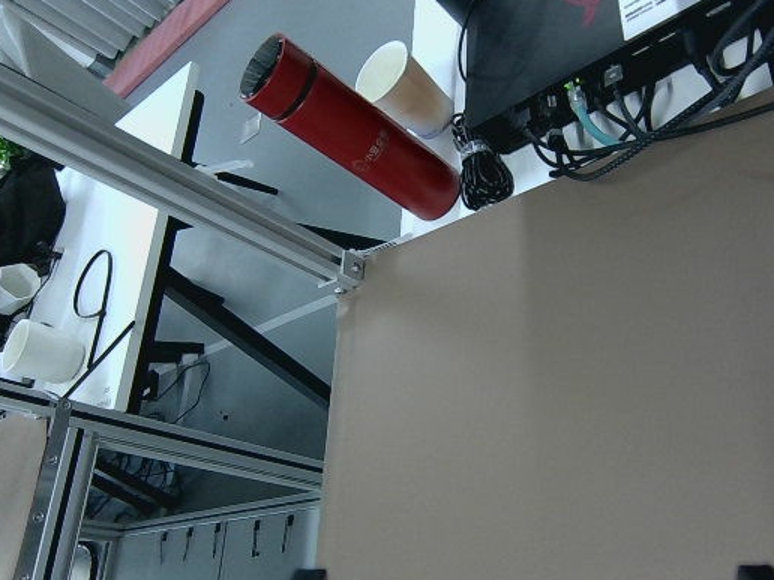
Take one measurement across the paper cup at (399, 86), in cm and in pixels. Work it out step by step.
Physical size ≈ 10.5 cm
Edge pixels: (370, 57), (442, 129)
Size in pixels = sqrt((442 - 370)^2 + (129 - 57)^2) = 102 px
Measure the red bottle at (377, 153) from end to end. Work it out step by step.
Physical size ≈ 22.7 cm
Edge pixels: (252, 59), (450, 208)
Size in pixels = sqrt((450 - 252)^2 + (208 - 59)^2) = 248 px
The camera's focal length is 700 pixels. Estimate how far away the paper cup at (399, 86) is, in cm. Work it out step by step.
Distance from the camera = focal length * physical size / size in pixels = 700 * 10.5 / 102 = 72.1 cm
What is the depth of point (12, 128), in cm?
49.2
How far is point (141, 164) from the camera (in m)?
0.56
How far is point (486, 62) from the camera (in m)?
0.67
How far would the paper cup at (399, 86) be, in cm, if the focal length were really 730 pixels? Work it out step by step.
Distance from the camera = focal length * physical size / size in pixels = 730 * 10.5 / 102 = 75.1 cm
